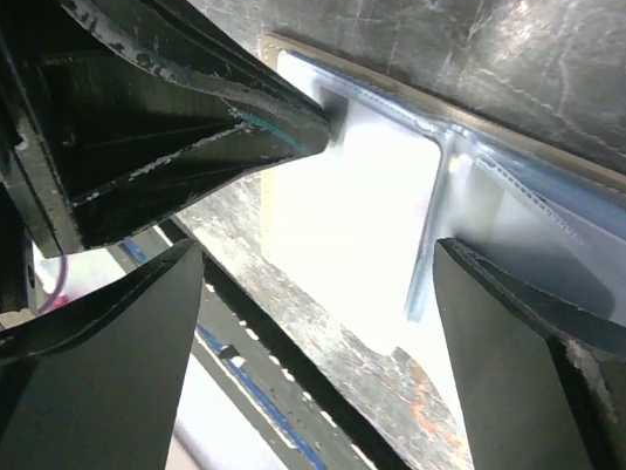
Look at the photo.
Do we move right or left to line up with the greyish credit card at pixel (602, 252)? right
